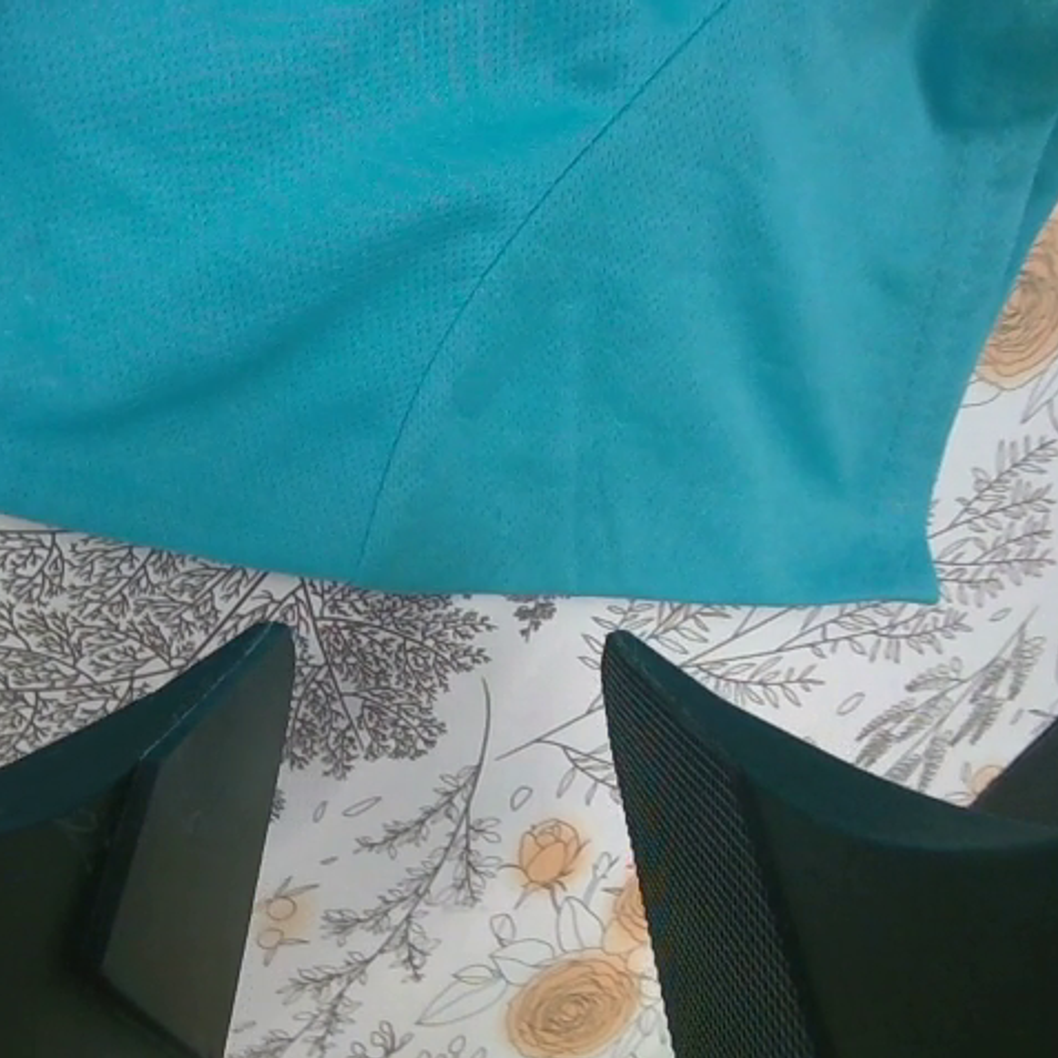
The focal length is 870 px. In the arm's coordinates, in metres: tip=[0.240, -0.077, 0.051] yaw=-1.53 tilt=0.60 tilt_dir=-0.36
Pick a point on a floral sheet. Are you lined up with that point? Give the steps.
Floral sheet: at (449, 919)
Going straight down, the gripper lands at: (400, 575)
Offset right in the image ≈ 0.012 m
Offset up in the image ≈ -0.097 m
Image right, in the arm's axes = (cos(yaw), sin(yaw)) = (cos(-1.53), sin(-1.53)) = (0.041, -0.999)
Image up, in the arm's axes = (-sin(yaw), cos(yaw)) = (0.999, 0.041)
Move = offset right · image right + offset up · image up = 0.012 · (0.041, -0.999) + (-0.097) · (0.999, 0.041) = (-0.096, -0.016) m
Goal = tip + move = (0.240, -0.077) + (-0.096, -0.016) = (0.144, -0.093) m
Distance to move = √((-0.096)² + (-0.016)²) = 0.097 m
Lined up (within 0.02 m)? 0.097 ≥ 0.02, so no
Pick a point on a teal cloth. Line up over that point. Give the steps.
Teal cloth: at (602, 298)
Going straight down, the gripper lands at: (400, 575)
Offset right in the image ≈ 0.040 m
Offset up in the image ≈ 0.055 m
Image right, in the arm's axes = (cos(yaw), sin(yaw)) = (cos(-1.53), sin(-1.53)) = (0.041, -0.999)
Image up, in the arm's axes = (-sin(yaw), cos(yaw)) = (0.999, 0.041)
Move = offset right · image right + offset up · image up = 0.040 · (0.041, -0.999) + 0.055 · (0.999, 0.041) = (0.057, -0.038) m
Goal = tip + move = (0.240, -0.077) + (0.057, -0.038) = (0.297, -0.115) m
Distance to move = √(0.057² + (-0.038)²) = 0.069 m
Lined up to begin with (within 0.02 m)? 0.069 ≥ 0.02, so no
